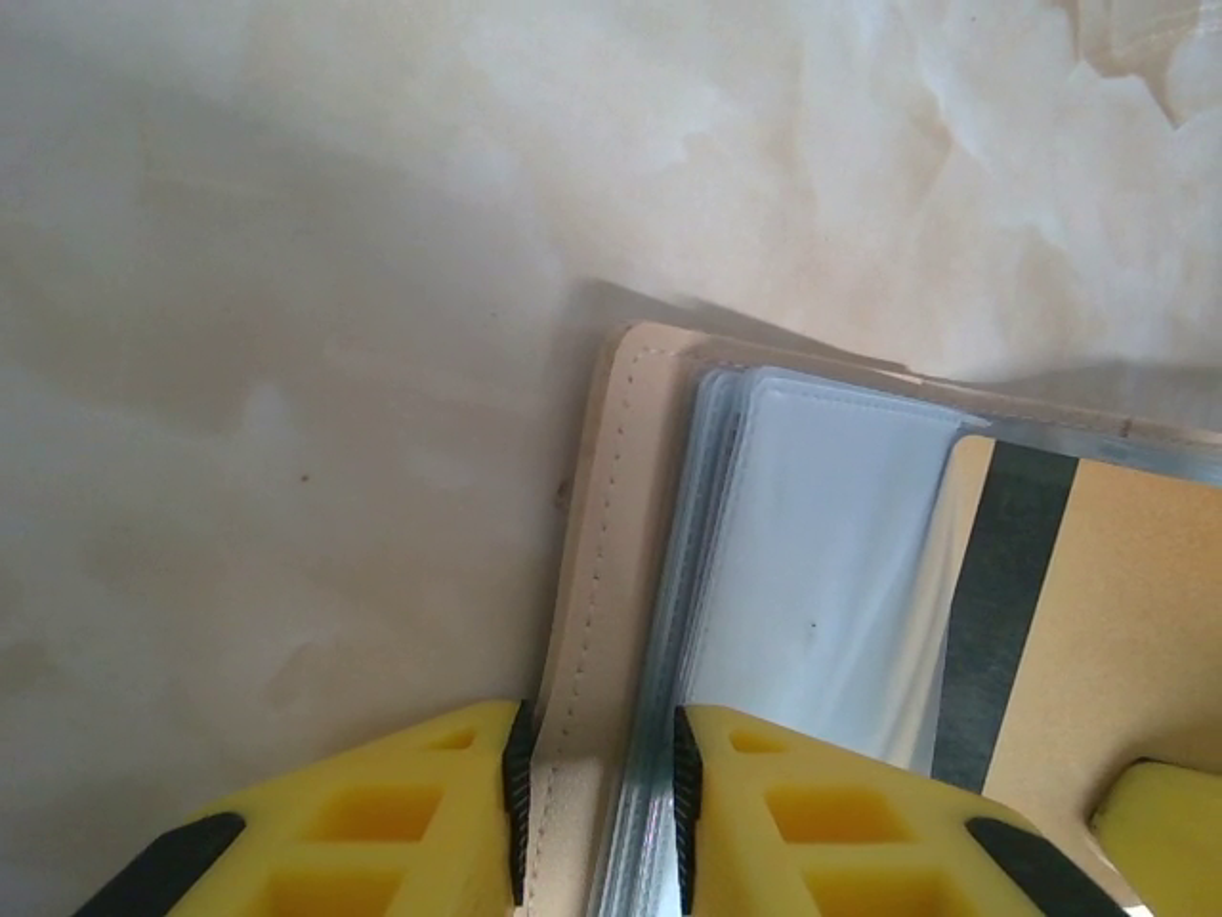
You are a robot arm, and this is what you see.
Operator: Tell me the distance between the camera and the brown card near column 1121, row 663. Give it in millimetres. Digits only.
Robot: 120
